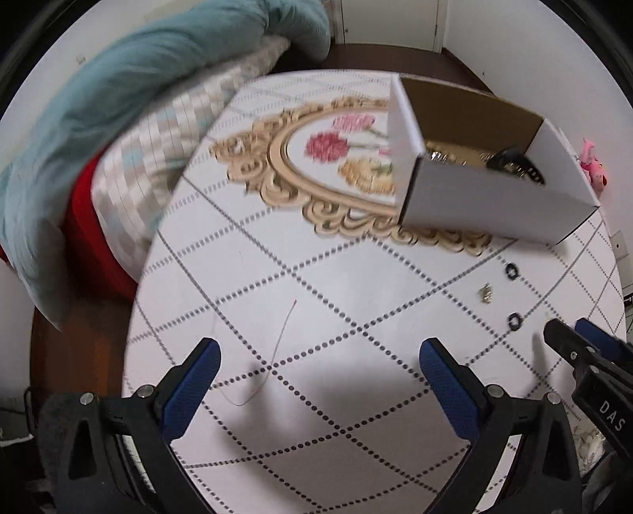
Operator: Estimate the camera's range to the white cardboard box at <491, 197>. Reply in plain English.
Robot: It's 12.5 cm away.
Operator: How much farther away does the surface at <404, 176> sit than the surface at <452, 404>? Reply in plain English.
Robot: The surface at <404, 176> is farther by 7.3 cm.
Operator: Tell me the distance from the viewpoint to the surface at <180, 91>. Reply in plain English.
Robot: 28.1 cm, roughly.
Operator: For the surface at <239, 130> and the surface at <217, 348>, which is farther from the camera? Reply in plain English.
Robot: The farther one is the surface at <239, 130>.
Operator: what is distance of the surface at <296, 125> to the camera
Reply in plain English.
Robot: About 23.8 cm.
Operator: Distance of the surface at <481, 153> from the lens? Reply in plain English.
Robot: Around 19.9 cm.
Operator: I want to know how far the surface at <481, 153> is from the white cardboard box at <491, 197>. Reply in plain English.
Robot: Looks like 12.7 cm.
Operator: what is distance between the surface at <296, 125> and the surface at <239, 130>
Reply in plain English.
Robot: That's roughly 7.3 cm.
